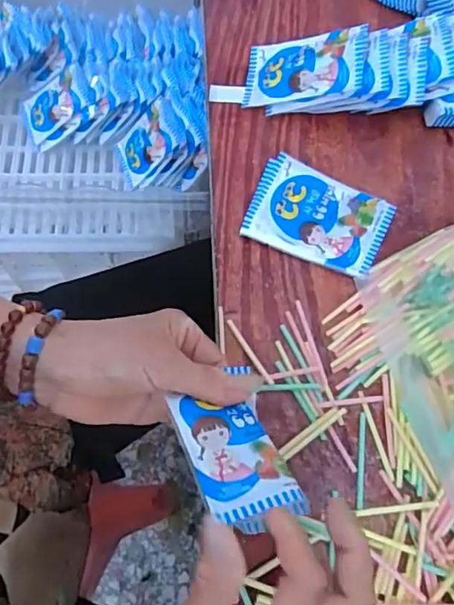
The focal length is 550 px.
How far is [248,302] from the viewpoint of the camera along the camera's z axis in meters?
0.420

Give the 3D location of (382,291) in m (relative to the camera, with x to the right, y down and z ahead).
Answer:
(0.116, -0.009, 0.412)

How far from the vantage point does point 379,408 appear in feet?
1.298

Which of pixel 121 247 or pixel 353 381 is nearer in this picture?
pixel 353 381

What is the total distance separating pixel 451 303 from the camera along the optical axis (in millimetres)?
388

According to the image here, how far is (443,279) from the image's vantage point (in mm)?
394

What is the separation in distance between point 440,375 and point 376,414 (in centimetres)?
5.2

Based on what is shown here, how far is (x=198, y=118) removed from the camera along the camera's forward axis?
623 millimetres

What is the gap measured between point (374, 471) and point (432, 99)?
30.2 cm

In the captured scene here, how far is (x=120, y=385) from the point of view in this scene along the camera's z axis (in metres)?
0.313

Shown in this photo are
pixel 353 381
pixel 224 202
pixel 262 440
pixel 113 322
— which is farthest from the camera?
pixel 224 202

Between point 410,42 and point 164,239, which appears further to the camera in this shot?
point 164,239

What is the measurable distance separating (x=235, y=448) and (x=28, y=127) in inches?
21.94

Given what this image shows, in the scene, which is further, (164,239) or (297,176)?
(164,239)

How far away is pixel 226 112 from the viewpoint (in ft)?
1.544

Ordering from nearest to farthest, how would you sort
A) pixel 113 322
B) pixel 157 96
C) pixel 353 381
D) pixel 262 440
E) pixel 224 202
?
pixel 262 440 → pixel 113 322 → pixel 353 381 → pixel 224 202 → pixel 157 96

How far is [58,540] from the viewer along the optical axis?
0.430 m

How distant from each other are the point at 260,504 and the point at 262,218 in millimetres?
231

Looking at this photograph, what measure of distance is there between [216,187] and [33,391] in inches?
8.73

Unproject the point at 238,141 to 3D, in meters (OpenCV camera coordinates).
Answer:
(0.010, -0.138, 0.462)

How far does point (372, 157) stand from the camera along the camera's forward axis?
465mm

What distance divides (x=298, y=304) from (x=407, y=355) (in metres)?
0.085

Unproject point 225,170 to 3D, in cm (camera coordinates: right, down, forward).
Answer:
(-0.2, -11.0, 45.2)
